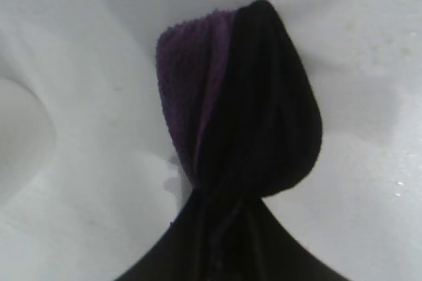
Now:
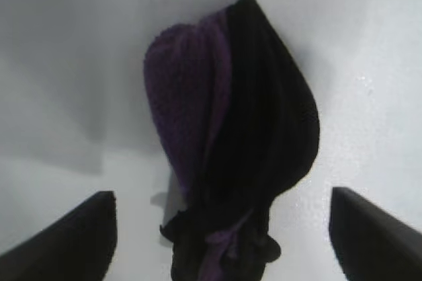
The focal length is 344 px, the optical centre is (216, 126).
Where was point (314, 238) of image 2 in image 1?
out of view
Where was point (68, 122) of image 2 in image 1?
hidden
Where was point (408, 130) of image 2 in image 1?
out of view
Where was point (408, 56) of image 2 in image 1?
out of view
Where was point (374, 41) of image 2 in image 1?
out of view
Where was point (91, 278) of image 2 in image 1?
on the gripper
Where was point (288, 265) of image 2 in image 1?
out of view
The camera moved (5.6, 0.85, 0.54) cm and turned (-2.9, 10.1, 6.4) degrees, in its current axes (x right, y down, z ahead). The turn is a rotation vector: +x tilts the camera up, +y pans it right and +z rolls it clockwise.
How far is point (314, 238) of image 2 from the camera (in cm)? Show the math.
In image 1: out of view, so can't triangulate
Depth by eye ~ 17.9 cm
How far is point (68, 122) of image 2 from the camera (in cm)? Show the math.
In image 1: hidden, so can't triangulate
Depth by eye ~ 15.2 cm
